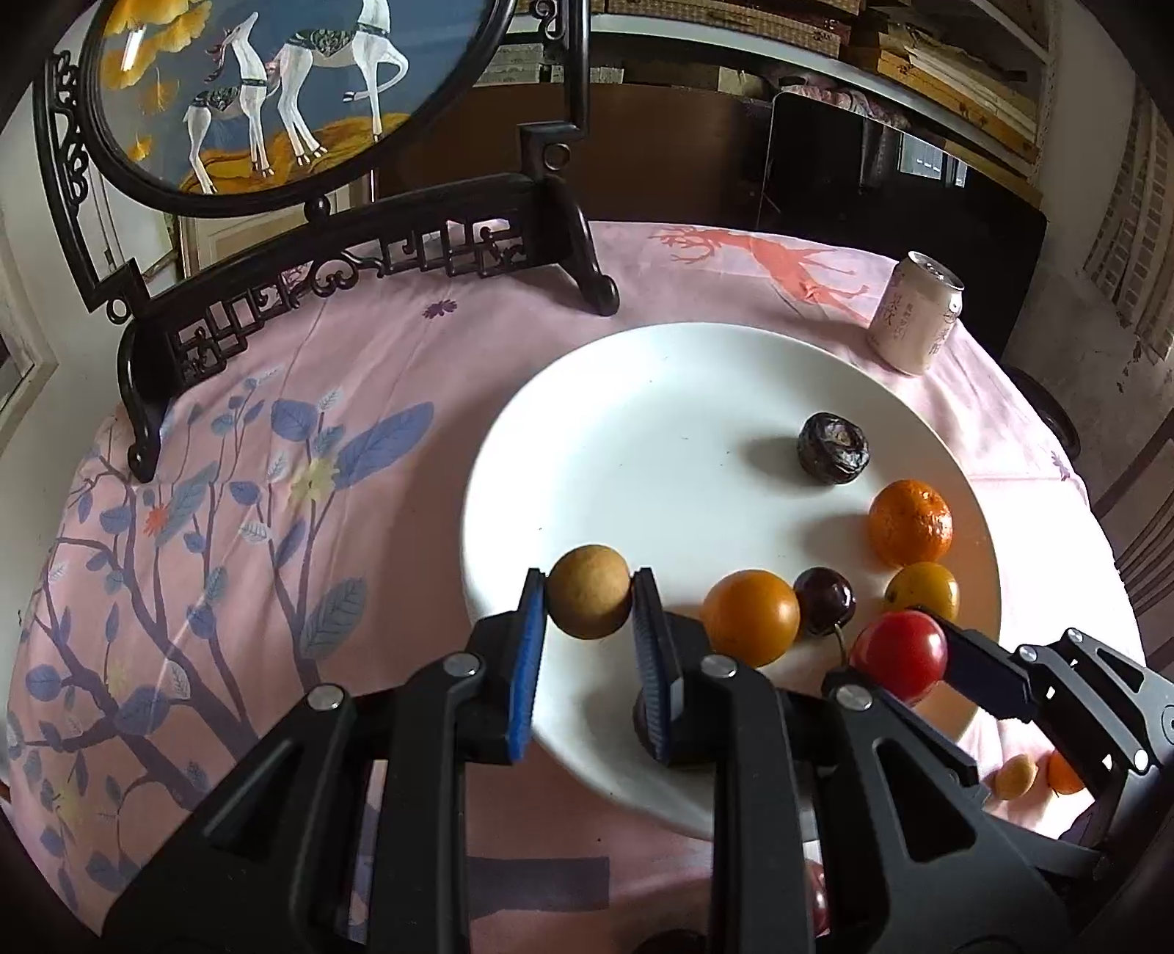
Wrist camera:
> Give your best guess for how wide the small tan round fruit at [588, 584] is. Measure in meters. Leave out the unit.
0.022
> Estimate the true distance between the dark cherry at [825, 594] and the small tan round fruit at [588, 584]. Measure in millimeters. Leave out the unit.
98
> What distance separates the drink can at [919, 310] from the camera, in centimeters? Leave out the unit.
25.6
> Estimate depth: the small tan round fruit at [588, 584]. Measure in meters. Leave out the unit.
0.110
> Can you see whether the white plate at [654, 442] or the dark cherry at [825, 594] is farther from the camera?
white plate
